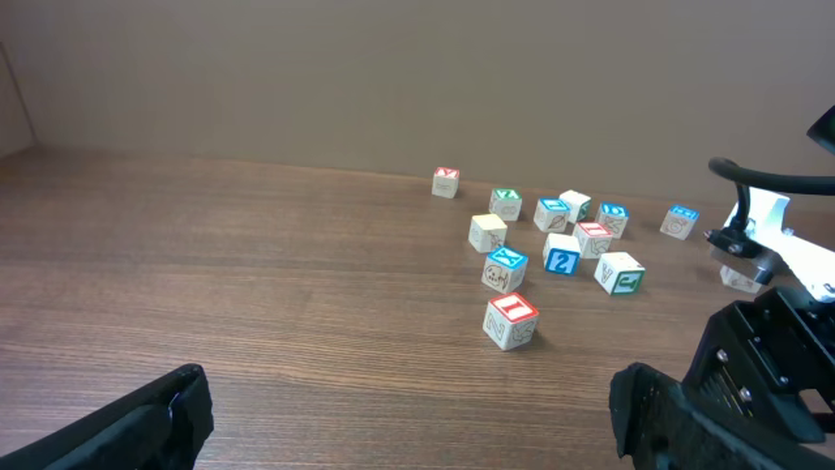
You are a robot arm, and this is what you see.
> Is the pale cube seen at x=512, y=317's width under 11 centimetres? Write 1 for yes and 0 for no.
1
